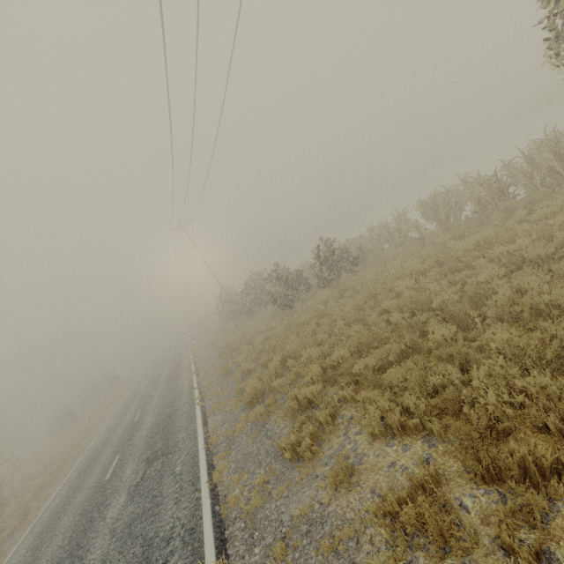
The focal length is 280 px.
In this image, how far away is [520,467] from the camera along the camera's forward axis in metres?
3.04

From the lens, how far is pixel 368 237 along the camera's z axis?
1812 centimetres

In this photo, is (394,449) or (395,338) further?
(395,338)

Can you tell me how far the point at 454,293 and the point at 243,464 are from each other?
6.65 m

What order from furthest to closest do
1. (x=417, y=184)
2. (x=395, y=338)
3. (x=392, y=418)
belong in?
(x=417, y=184), (x=395, y=338), (x=392, y=418)

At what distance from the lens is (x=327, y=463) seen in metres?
4.78

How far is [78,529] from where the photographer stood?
7723 mm

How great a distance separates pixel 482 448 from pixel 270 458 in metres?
4.09

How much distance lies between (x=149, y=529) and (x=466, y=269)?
10044 mm

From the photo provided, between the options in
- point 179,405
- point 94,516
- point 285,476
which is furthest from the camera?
point 179,405

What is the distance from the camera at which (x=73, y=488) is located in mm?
11383

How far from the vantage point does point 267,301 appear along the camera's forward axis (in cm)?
2439

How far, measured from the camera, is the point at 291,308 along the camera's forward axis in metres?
17.9

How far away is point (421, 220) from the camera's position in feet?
67.1

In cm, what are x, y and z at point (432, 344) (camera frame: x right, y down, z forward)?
(343, 142, 643)

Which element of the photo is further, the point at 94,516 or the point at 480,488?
the point at 94,516

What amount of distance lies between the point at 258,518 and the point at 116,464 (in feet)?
28.9

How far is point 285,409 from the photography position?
6656mm

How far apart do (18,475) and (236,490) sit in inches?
1219

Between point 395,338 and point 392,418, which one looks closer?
point 392,418

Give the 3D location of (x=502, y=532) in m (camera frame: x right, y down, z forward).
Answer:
(2.04, 2.31, 2.60)
